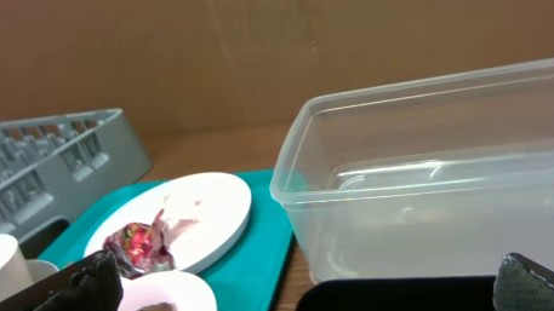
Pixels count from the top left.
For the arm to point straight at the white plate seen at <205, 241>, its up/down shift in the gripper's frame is 21 cm down.
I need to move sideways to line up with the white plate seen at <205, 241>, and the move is 11 cm left.
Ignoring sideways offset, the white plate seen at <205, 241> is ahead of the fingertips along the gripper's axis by 25 cm.
